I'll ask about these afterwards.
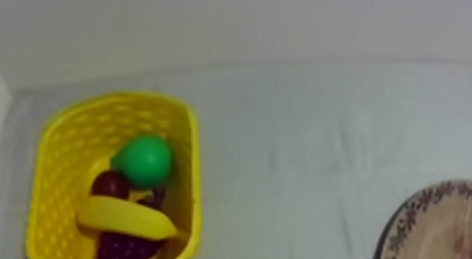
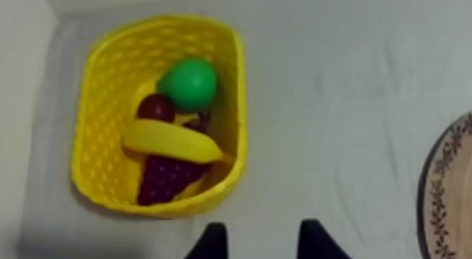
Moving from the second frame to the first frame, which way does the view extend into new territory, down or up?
up
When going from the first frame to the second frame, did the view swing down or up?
down
